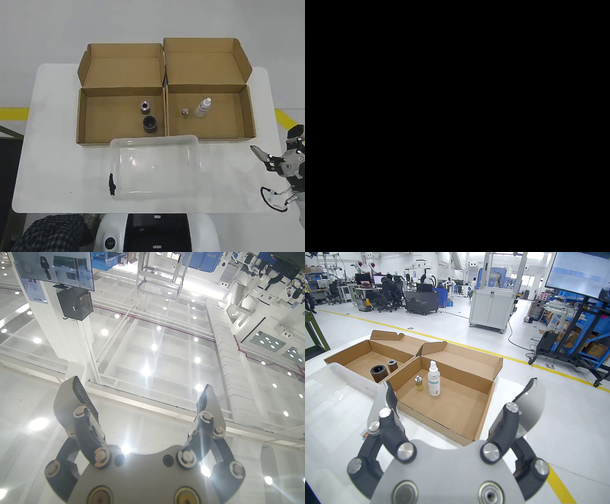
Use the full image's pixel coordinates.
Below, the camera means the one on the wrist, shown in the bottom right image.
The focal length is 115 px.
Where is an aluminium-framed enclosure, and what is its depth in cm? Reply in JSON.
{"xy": [493, 306], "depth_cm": 225.5}
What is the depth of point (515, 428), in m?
0.072
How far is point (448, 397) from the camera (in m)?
0.410
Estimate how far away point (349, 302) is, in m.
4.370
